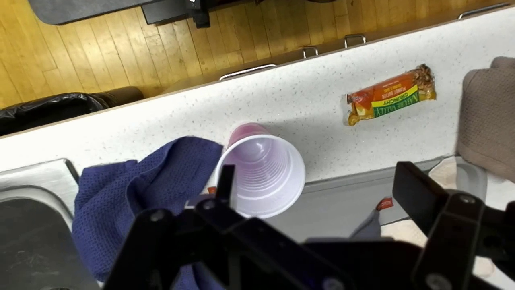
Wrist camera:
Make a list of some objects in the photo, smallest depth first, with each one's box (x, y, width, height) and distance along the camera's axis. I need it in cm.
pink plastic cup: [215, 123, 90, 95]; 36.3 cm
blue cloth towel: [72, 137, 150, 153]; 37.7 cm
brown cloth towel: [457, 57, 58, 125]; 41.9 cm
beige cloth: [381, 157, 114, 121]; 44.0 cm
gray cloth: [350, 209, 31, 30]; 45.0 cm
gray plastic tray: [266, 157, 221, 85]; 45.3 cm
metal sink: [0, 160, 100, 130]; 55.5 cm
black trash bag: [0, 93, 113, 43]; 70.0 cm

